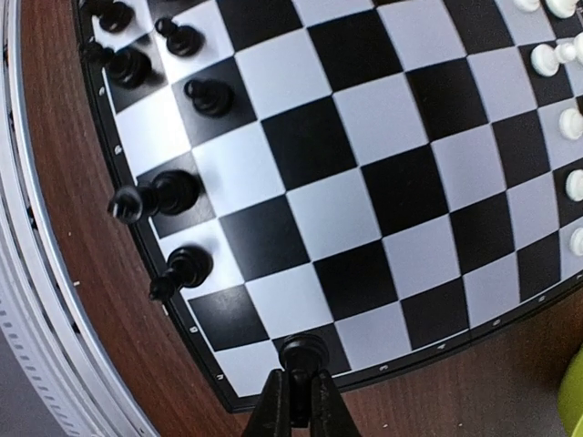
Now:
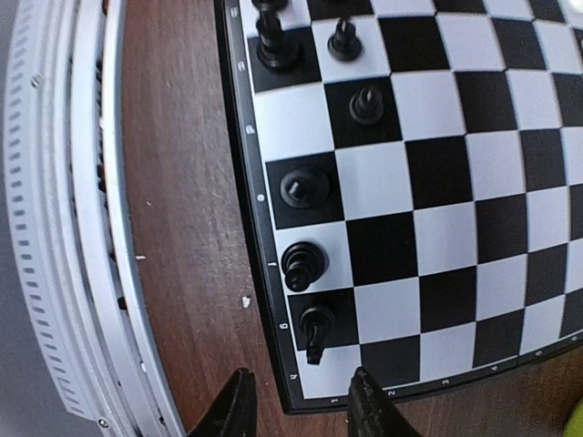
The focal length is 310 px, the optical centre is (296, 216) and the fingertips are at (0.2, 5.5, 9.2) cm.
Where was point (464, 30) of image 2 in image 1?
out of view
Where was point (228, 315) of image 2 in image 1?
[156, 324]
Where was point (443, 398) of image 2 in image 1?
[396, 380]
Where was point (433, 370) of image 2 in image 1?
[363, 357]
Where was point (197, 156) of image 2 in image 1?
[94, 184]
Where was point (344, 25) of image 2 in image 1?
[161, 25]
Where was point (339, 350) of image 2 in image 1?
[252, 347]
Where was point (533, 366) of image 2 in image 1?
[497, 335]
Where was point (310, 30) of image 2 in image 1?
[147, 37]
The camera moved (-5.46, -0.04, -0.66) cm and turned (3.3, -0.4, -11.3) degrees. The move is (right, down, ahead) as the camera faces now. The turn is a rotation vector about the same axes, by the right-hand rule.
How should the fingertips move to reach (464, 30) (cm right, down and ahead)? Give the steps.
Match in image 1: out of view, so can't triangulate
Estimated depth: about 12.0 cm
Right of the camera: about 8.4 cm
Down from the camera: about -9.3 cm
From the fingertips = (right, down, depth) - fingertips = (8.4, -9.3, 12.0) - (0.2, 5.5, 9.2) = (8.2, -14.8, 2.8) cm
Between the fingers? no
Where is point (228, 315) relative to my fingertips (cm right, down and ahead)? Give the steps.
Match in image 1: (156, 324)
Lens distortion: too large to triangulate
Estimated depth: about 16.6 cm
Right of the camera: about -3.8 cm
Down from the camera: about 5.6 cm
From the fingertips = (right, down, depth) - fingertips = (-3.8, 5.6, 16.6) - (0.2, 5.5, 9.2) = (-4.0, 0.1, 7.4) cm
Between the fingers? no
